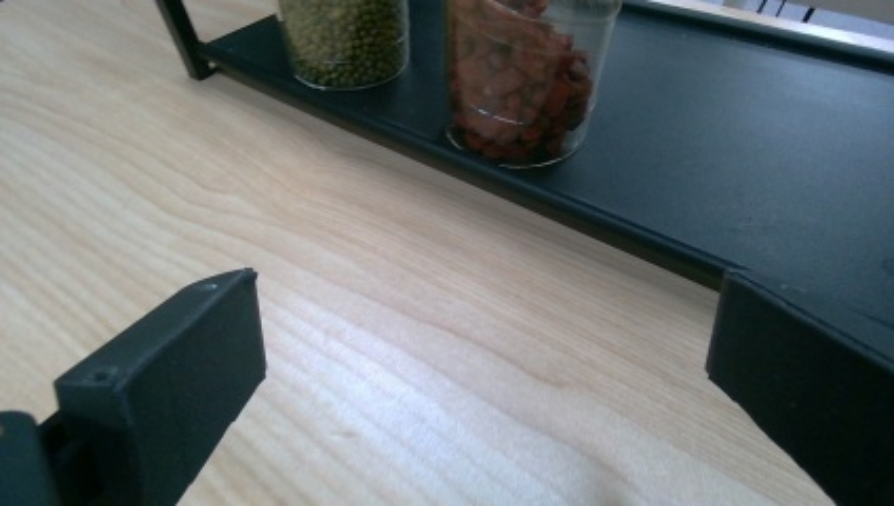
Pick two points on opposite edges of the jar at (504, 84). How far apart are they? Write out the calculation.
Physical size ≈ 5.8 cm
Edges: (448, 84), (597, 84)
Apparent size = 597 − 448 = 149 px
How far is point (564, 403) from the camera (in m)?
0.135
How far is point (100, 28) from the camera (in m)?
0.305
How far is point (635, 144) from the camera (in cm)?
20.2
